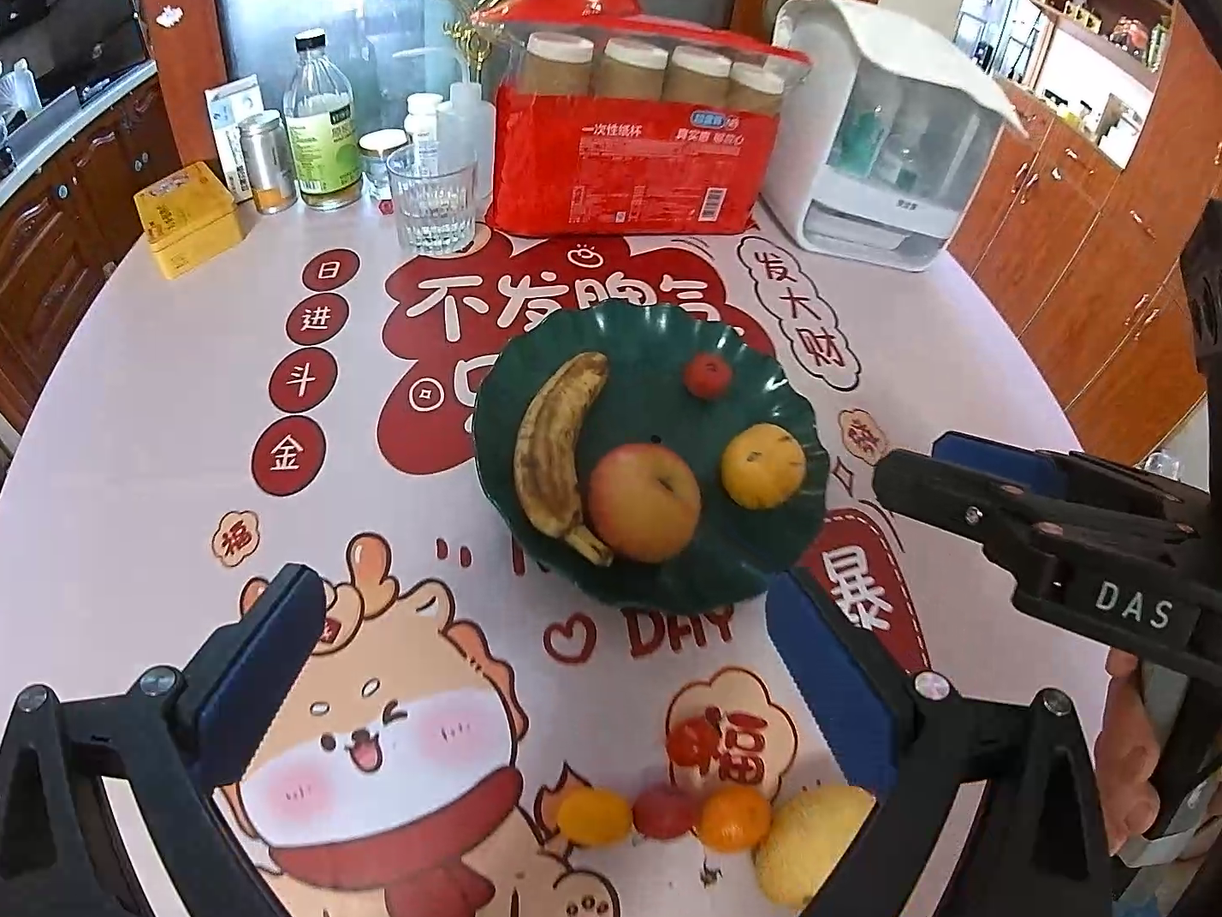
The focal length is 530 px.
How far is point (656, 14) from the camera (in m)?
0.462
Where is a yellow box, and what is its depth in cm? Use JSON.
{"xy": [188, 213], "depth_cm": 42.5}
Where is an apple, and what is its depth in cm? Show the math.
Position in the image: (644, 491)
Edge pixels: (639, 561), (648, 443)
Size in pixels = √((648 − 639)² + (561 − 443)²) = 118 px
Actual size ≈ 6.2 cm
Distance from the camera = focal length × actual size / size in pixels = 530 × 6.2 / 118 = 27.8 cm
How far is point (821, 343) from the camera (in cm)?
43.2
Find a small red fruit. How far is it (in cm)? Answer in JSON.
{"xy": [706, 376], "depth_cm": 35.5}
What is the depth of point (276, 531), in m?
0.293
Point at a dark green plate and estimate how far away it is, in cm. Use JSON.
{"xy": [730, 557], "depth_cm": 29.5}
